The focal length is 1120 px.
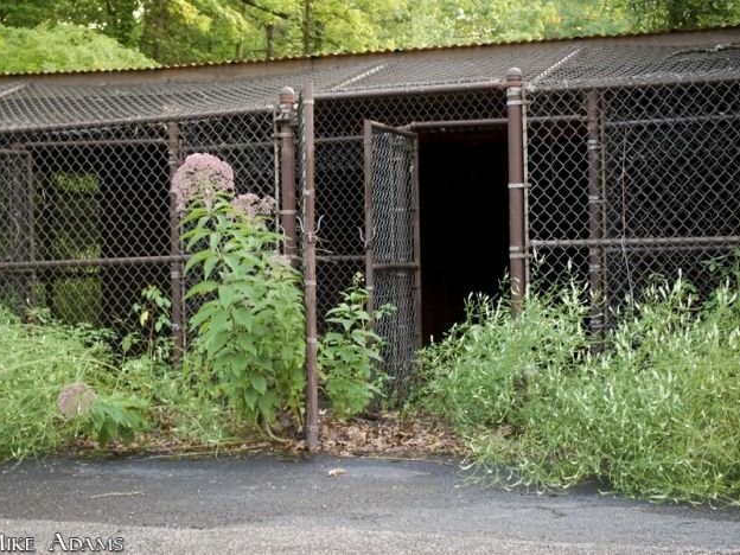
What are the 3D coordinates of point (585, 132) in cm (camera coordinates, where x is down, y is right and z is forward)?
(-147, 218, 1134)

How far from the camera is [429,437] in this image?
762 centimetres

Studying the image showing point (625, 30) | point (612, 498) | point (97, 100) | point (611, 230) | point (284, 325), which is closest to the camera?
point (612, 498)

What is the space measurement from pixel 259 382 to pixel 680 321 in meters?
2.58

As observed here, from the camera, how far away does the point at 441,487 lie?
6075 millimetres

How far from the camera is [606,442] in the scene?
601 cm

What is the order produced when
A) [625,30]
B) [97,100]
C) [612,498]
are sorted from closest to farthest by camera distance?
1. [612,498]
2. [97,100]
3. [625,30]

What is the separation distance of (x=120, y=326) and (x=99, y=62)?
6220 mm

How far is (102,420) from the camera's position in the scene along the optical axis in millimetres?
6948

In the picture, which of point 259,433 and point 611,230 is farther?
point 611,230

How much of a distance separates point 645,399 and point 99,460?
133 inches

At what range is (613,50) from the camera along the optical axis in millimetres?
10586

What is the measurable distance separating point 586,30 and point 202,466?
71.1 feet

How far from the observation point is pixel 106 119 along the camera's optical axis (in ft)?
31.1

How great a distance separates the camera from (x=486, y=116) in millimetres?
11308

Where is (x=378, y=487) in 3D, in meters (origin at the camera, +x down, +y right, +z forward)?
(1.15, 0.05, 6.12)

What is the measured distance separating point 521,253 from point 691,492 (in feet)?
7.93

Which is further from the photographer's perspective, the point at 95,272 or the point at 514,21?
the point at 514,21

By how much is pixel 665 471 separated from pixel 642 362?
3.23ft

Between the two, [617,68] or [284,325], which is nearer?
[284,325]

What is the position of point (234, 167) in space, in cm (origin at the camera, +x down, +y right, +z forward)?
(-109, -135, 1113)

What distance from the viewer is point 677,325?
21.9ft

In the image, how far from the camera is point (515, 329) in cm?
714
